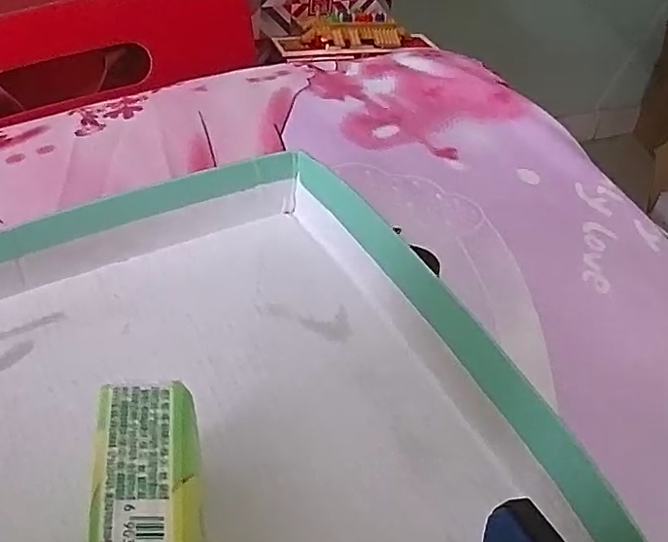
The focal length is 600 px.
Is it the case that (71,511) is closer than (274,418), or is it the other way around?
(71,511)

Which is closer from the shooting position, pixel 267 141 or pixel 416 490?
pixel 416 490

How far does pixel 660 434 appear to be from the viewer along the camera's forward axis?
203mm

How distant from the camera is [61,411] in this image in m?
0.177

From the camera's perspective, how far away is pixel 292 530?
0.523ft

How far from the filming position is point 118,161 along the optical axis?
0.283 m

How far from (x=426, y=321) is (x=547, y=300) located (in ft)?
0.235

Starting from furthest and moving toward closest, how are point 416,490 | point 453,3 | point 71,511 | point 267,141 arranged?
1. point 453,3
2. point 267,141
3. point 416,490
4. point 71,511

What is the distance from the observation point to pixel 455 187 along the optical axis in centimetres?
29.6

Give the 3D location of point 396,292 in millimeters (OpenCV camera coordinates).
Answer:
(23, 8, 218)

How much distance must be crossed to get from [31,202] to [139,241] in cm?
7.0

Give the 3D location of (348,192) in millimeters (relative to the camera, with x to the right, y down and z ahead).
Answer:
(6, -31, 234)

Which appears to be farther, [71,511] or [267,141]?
[267,141]

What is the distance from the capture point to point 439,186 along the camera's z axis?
0.969ft

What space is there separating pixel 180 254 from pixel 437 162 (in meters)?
0.148

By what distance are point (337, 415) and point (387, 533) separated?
44 millimetres

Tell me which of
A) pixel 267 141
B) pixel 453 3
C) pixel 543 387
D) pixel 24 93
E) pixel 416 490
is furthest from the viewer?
pixel 453 3

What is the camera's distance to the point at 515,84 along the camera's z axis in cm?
112.2

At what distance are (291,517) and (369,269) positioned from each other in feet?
0.334

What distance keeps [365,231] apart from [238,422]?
0.289ft

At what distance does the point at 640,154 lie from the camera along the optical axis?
1428 mm

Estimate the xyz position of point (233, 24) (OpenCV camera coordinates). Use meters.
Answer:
(-0.073, -0.197, 0.442)

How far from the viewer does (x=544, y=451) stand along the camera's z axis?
168 mm
